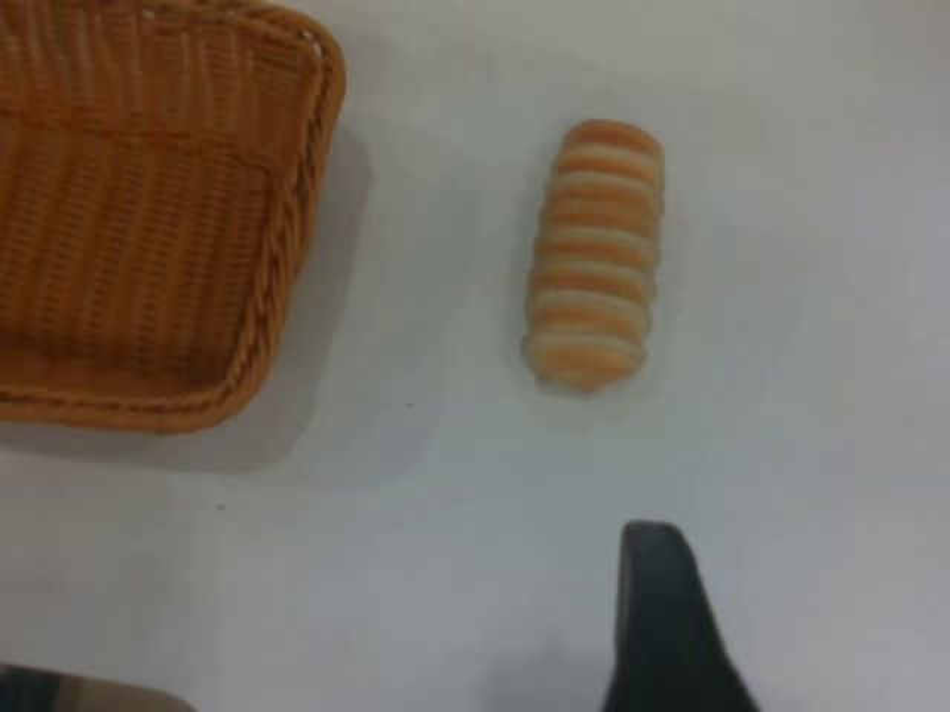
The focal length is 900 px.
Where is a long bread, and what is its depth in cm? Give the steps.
Position in the image: (595, 255)
Edges: (577, 390), (615, 123)
Apparent size = √((615 - 577)² + (390 - 123)²) = 270 px
Real size ≈ 14.0 cm
Depth = focal length · real size / apparent size = 900 · 14.0 / 270 = 46.7 cm
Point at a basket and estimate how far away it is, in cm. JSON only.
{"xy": [149, 206], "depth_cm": 47.5}
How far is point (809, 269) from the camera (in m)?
0.485
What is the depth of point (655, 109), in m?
0.512
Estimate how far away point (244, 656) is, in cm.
41.5
